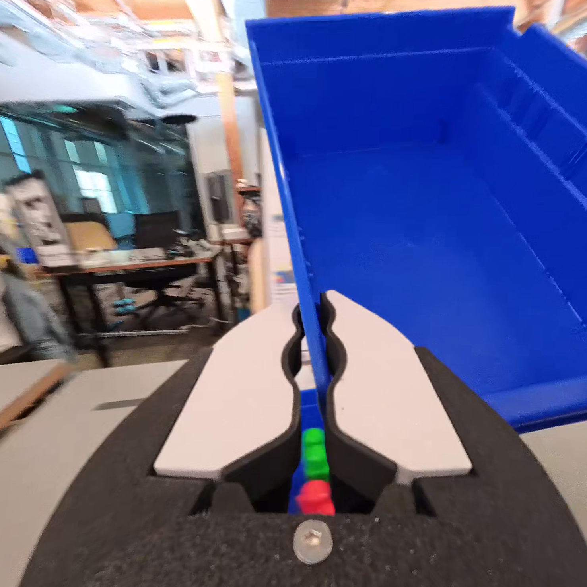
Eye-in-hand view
Input: Report the depth value at pixel 237,213. I need it in centimeters. Roughly is fine.
Output: ~206 centimeters
Input: Please give distance of pixel 162,266 from pixel 48,482. I need it in centimeters. Roughly is fine.
Output: ~228 centimeters
Input: What's the distance to pixel 48,482 from the camera position? I need it in centimeters. Roughly is fine.
Output: ~48 centimeters
Input: ok so pixel 1,480 and pixel 570,350, which one is further away from the camera in this shot
Output: Pixel 1,480
Input: Which of these is closer to the viewer: pixel 448,334 or pixel 162,266?
Output: Pixel 448,334
Input: What depth does the camera see pixel 184,438 at? I need it in centimeters. Roughly is fine.
Output: ~7 centimeters
Input: Distance from pixel 1,480 to pixel 570,350? I need it in centimeters. Roughly is fine.
Output: ~74 centimeters
